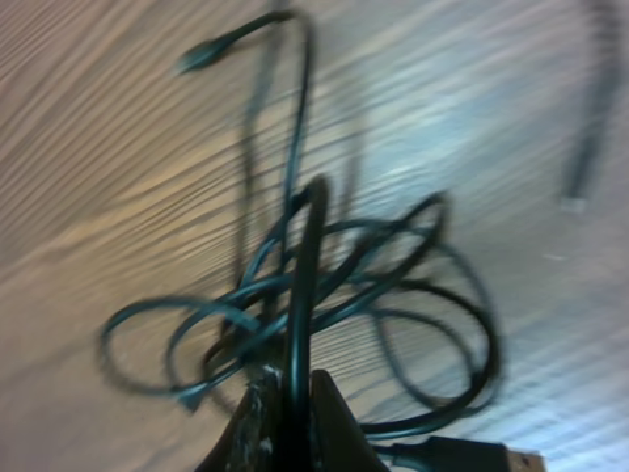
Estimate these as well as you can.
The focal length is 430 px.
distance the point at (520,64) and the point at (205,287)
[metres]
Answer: Roughly 0.213 metres
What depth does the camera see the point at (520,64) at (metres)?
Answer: Roughly 0.207 metres
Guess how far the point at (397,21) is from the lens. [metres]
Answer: Roughly 0.222 metres
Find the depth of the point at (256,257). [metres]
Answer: Roughly 0.253 metres
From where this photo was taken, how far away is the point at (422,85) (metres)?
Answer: Roughly 0.220 metres
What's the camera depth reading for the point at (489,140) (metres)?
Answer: Roughly 0.213 metres
